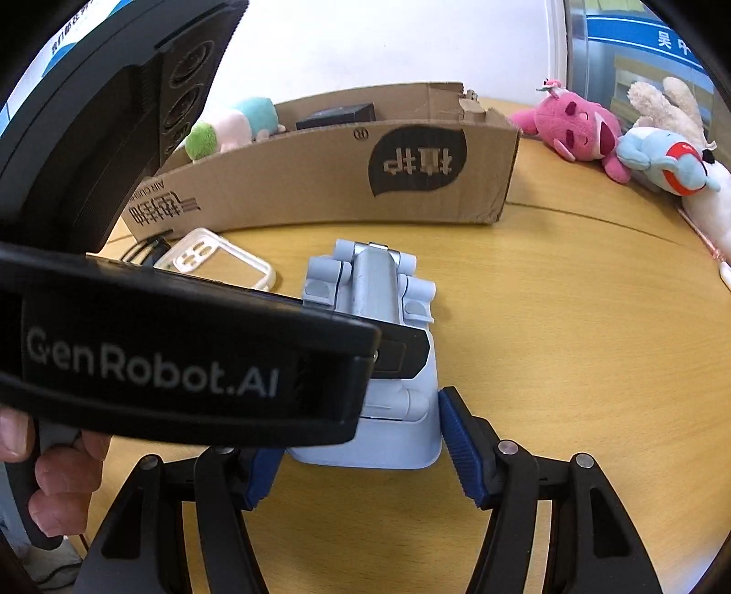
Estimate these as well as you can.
Input: Which is the closer of the two, pixel column 273, row 204 or the plush located at column 233, row 124?
A. the plush located at column 233, row 124 B. pixel column 273, row 204
Output: B
Input: Which is the closer of the two, pixel column 361, row 201 or pixel column 446, row 100?
A. pixel column 446, row 100 B. pixel column 361, row 201
Output: B
Input: Which is the closer of the two, pixel column 519, row 322 or pixel column 565, row 362?
A. pixel column 519, row 322 B. pixel column 565, row 362
Output: B
